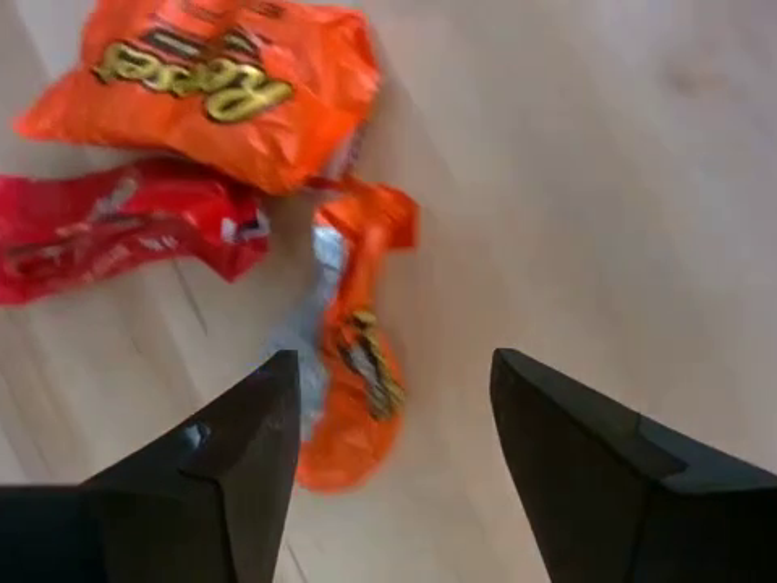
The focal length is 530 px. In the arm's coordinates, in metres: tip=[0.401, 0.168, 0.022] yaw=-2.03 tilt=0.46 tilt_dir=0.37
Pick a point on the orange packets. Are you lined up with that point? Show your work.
Orange packets: at (242, 89)
Going straight down, the gripper lands at: (435, 357)
Offset right in the picture ≈ -0.038 m
Offset up in the picture ≈ 0.061 m
Picture right, in the arm's axes = (cos(yaw), sin(yaw)) = (cos(-2.03), sin(-2.03)) = (-0.443, -0.896)
Picture up, in the arm's axes = (-sin(yaw), cos(yaw)) = (0.896, -0.443)
Move = offset right × picture right + offset up × picture up = -0.038 × (-0.443, -0.896) + 0.061 × (0.896, -0.443) = (0.071, 0.007) m
Goal = tip + move = (0.401, 0.168) + (0.071, 0.007) = (0.472, 0.175) m
Distance to move = √(0.071² + 0.007²) = 0.071 m
Lined up (within 0.02 m)? 0.071 ≥ 0.02, so no
